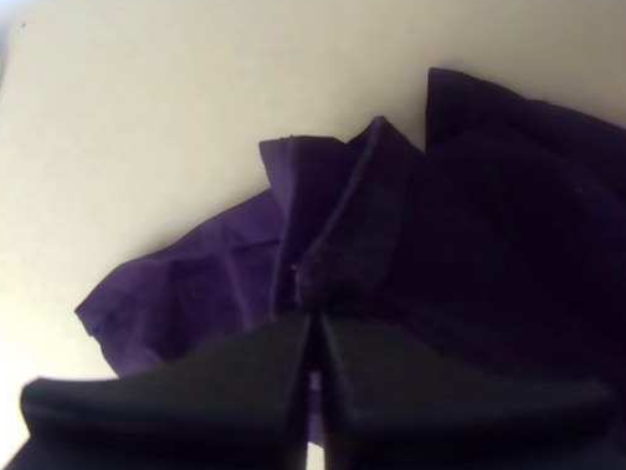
The spot at pixel (116, 307) — depth? (in inches)
Answer:
The camera is 10.5 inches from the spot at pixel (116, 307).
From the spot at pixel (40, 60), how far is the spot at pixel (116, 307)? (in inches)
Answer:
The distance is about 10.8 inches.
Which lies at the greater depth: the spot at pixel (116, 13) or the spot at pixel (596, 136)?
Answer:
I think the spot at pixel (116, 13).
